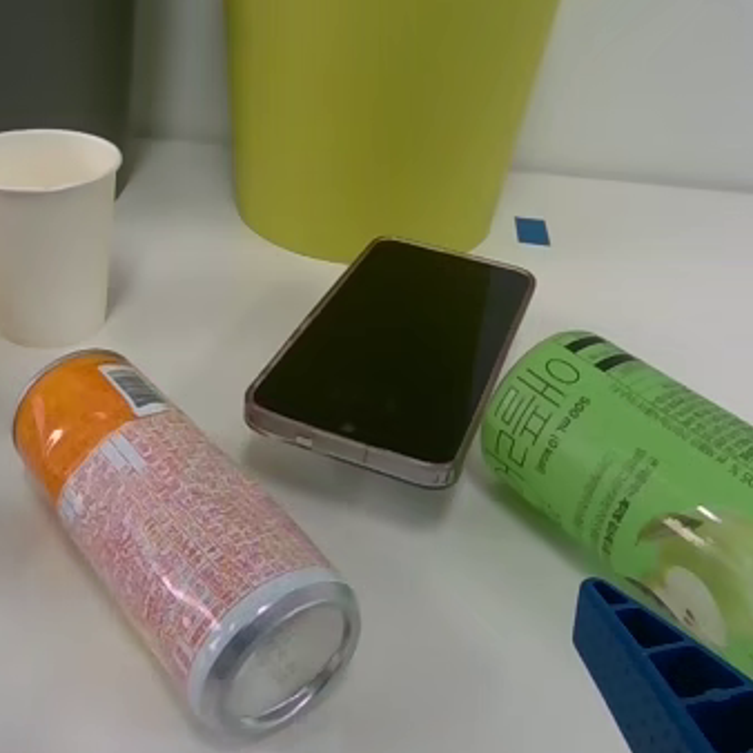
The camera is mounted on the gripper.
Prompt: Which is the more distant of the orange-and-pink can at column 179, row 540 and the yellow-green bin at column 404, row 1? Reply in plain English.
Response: Between the yellow-green bin at column 404, row 1 and the orange-and-pink can at column 179, row 540, the one that lies farther from the camera is the yellow-green bin.

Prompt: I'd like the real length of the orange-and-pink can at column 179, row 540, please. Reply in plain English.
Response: Along its longest axis, the orange-and-pink can at column 179, row 540 measures 13.8 cm.

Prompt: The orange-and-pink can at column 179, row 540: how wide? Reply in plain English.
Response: Measured across, the orange-and-pink can at column 179, row 540 comes to 5.3 cm.

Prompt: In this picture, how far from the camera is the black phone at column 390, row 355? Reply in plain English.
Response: Measured from the camera, the black phone at column 390, row 355 is 33.8 cm away.

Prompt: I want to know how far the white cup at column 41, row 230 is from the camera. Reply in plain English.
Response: The depth of the white cup at column 41, row 230 is 36.0 cm.

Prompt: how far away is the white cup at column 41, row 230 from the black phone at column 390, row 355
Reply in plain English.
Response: The Euclidean distance from the black phone at column 390, row 355 to the white cup at column 41, row 230 measures 15.1 cm.

